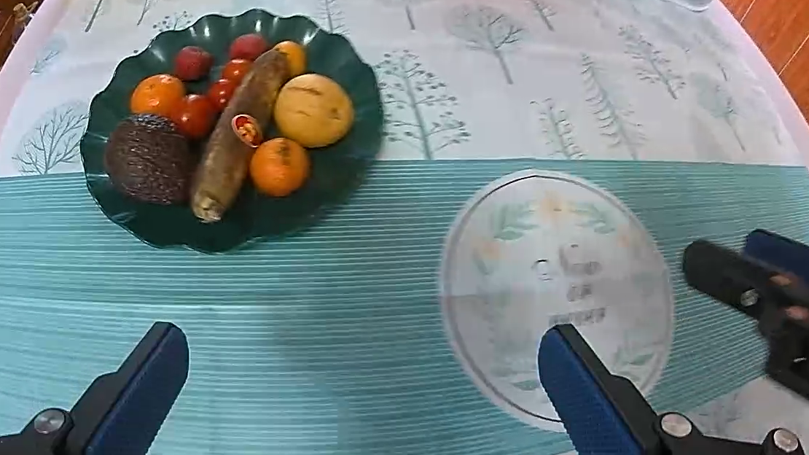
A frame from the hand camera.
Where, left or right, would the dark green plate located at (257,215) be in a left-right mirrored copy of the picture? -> Right
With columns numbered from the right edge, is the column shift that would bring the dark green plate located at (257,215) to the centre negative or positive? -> Negative
